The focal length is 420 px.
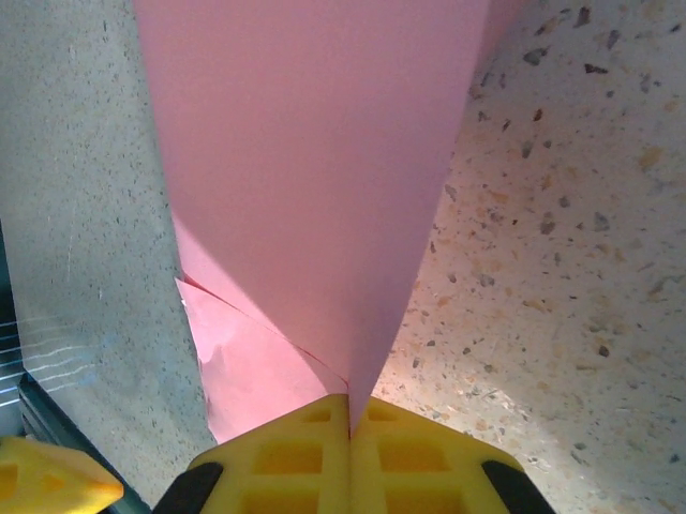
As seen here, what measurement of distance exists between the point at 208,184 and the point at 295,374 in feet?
0.267

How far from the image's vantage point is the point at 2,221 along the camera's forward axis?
0.502 meters

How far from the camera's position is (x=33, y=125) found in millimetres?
347

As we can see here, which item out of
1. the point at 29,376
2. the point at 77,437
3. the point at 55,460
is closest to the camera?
the point at 55,460

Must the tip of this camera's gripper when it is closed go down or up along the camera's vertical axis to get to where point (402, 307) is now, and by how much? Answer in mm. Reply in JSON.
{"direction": "up", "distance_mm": 22}

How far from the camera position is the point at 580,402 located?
0.088m

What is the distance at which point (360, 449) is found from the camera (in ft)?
0.222

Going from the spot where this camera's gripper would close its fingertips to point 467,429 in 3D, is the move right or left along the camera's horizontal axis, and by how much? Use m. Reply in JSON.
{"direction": "right", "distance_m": 0.030}

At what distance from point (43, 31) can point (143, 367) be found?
0.822 ft

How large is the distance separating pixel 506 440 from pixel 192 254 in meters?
0.143

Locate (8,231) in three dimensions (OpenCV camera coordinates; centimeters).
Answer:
(-39.3, -3.4, 48.5)

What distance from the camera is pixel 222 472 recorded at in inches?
2.43

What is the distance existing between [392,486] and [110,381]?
0.302 meters

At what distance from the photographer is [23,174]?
1.303ft

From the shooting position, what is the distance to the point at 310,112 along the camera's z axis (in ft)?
0.394

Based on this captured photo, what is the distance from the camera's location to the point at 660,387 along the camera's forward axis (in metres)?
0.078

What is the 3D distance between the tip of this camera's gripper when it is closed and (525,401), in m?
0.040

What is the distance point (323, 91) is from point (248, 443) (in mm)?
90

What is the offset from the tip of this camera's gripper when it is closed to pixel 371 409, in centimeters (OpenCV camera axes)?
(0.4, -0.5, -1.0)

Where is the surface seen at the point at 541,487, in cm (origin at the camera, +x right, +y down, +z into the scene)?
(4.5, 5.2, 9.6)

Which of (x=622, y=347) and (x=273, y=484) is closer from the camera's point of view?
(x=273, y=484)

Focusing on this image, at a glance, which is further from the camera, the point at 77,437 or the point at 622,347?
the point at 77,437

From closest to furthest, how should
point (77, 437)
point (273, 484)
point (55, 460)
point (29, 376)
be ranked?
1. point (273, 484)
2. point (55, 460)
3. point (77, 437)
4. point (29, 376)

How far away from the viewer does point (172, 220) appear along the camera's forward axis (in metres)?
0.201

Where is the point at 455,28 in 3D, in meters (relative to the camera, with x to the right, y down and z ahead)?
(0.025, -0.052, 0.093)

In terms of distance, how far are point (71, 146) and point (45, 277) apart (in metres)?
0.169

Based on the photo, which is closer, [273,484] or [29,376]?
[273,484]
